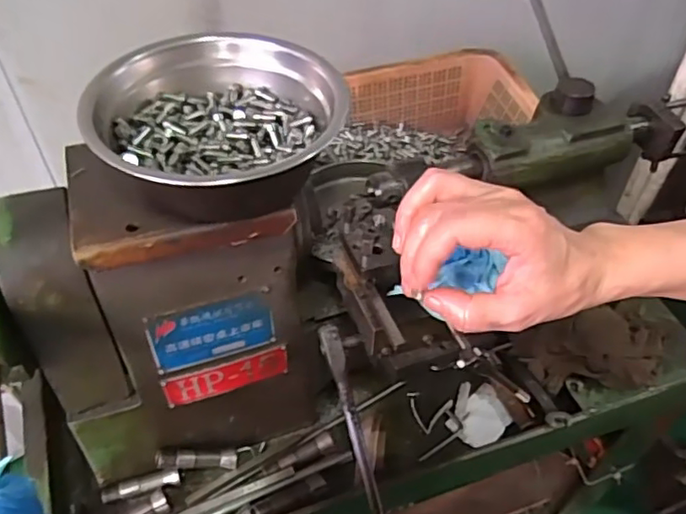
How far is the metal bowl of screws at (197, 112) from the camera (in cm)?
40.4
